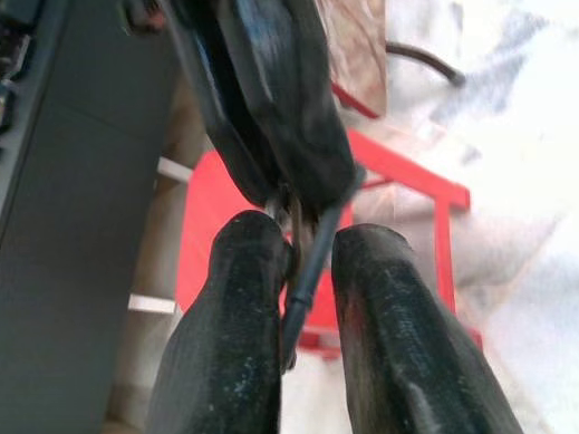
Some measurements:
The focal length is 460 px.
<question>Give the depth of the point at (575, 198) relative to the camera. Answer in cm.</question>
<answer>76.6 cm, roughly.</answer>
<question>How far is the point at (558, 339) away from the point at (543, 300), in cm?</question>
<answer>About 6.3 cm, straight-line.</answer>
<question>Compared to the point at (195, 242), how much farther from the lens is the point at (457, 6), in cm?</question>
<answer>Estimated 34.1 cm.</answer>
<question>From where this photo was taken, how far away is the point at (405, 138), in cm?</question>
<answer>That's 100.2 cm.</answer>
<question>Of the point at (543, 300) and the point at (302, 83), which lies nearer to the camera?</question>
<answer>The point at (302, 83) is nearer the lens.</answer>
<question>From the camera, how far is the point at (558, 339), in cm?</question>
<answer>Close to 72.6 cm.</answer>
<question>How far apart are the point at (405, 138) and the point at (302, 83) in real space, point to point, in cm?</question>
<answer>Somewhere around 94.6 cm.</answer>
